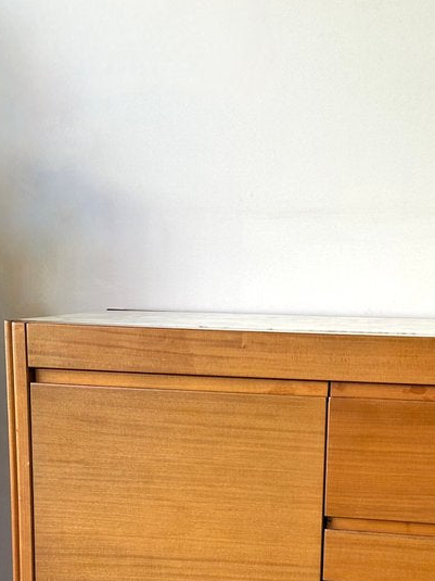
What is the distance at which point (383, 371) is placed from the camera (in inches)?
54.2

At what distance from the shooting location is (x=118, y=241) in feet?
6.83

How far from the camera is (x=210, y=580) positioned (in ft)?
4.75

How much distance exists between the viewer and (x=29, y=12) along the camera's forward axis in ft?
7.02

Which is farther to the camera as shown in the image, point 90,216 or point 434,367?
point 90,216

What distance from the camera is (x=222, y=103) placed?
2.02 meters

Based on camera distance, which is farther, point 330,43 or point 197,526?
point 330,43

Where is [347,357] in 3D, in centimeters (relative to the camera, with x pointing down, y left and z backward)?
(11, -22, -139)

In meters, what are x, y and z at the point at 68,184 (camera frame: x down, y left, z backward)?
(-0.24, 0.35, -2.12)

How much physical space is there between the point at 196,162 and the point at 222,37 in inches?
11.0

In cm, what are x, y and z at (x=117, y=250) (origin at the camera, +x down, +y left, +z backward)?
(-9, 24, -208)

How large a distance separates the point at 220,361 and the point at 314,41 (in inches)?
34.5

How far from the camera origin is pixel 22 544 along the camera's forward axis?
5.04 ft

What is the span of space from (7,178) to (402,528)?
1313 mm

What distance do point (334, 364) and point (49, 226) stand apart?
3.24 ft

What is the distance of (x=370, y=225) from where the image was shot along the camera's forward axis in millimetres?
1935

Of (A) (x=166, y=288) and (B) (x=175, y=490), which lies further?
(A) (x=166, y=288)

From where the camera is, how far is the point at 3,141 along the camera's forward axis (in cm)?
215

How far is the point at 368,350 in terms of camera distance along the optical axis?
138 centimetres

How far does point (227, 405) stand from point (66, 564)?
43 centimetres

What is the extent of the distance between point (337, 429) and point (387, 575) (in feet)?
0.89
